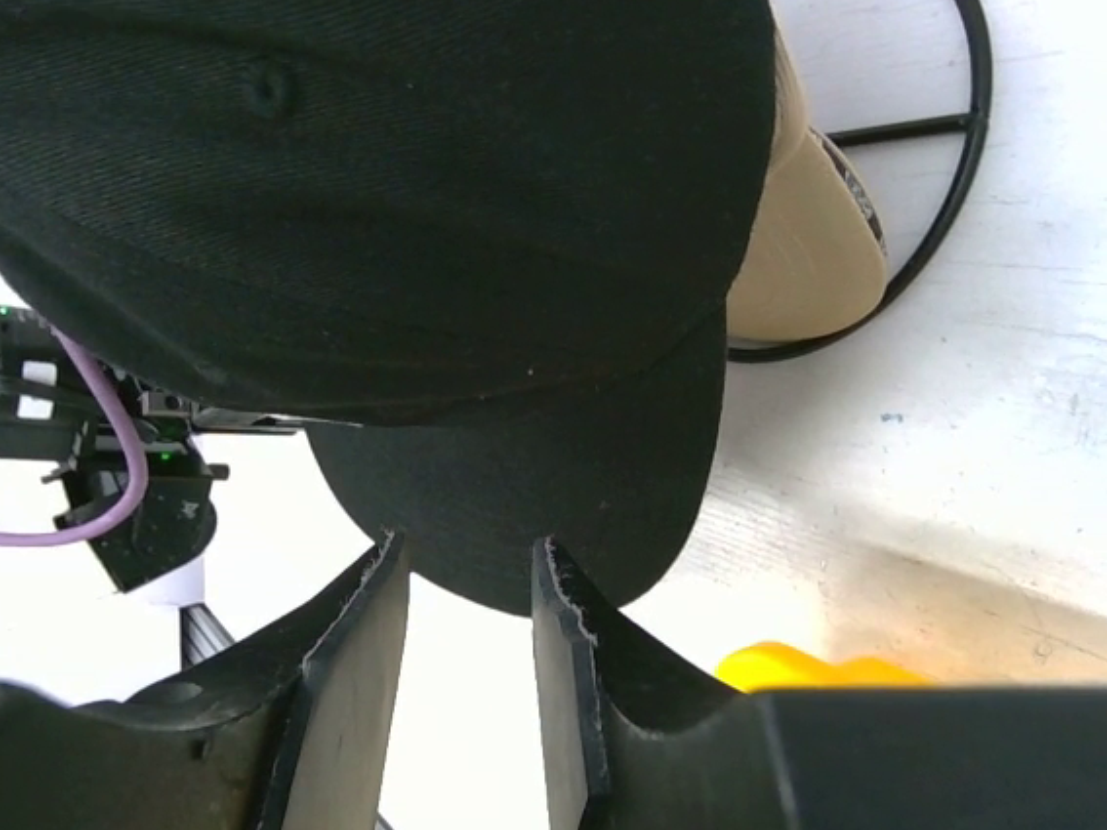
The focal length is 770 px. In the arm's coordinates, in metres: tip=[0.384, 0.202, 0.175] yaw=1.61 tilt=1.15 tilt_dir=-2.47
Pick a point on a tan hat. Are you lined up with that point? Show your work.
Tan hat: pixel (809, 282)
Where the gripper would land if lowered vertically: (874, 506)
Error right in the image ≈ -0.002 m
Error up in the image ≈ 0.067 m
Image right, in the arm's axes = (cos(yaw), sin(yaw)) = (cos(1.61), sin(1.61)) = (-0.039, 0.999)
Image up, in the arm's axes = (-sin(yaw), cos(yaw)) = (-0.999, -0.039)
Move = error right × image right + error up × image up = -0.002 × (-0.039, 0.999) + 0.067 × (-0.999, -0.039) = (-0.067, -0.005) m
Target = tip + move = (0.384, 0.202) + (-0.067, -0.005) = (0.317, 0.197) m
Distance to move = √((-0.067)² + (-0.005)²) = 0.067 m
Lined up (within 0.02 m)? 0.067 ≥ 0.02, so no
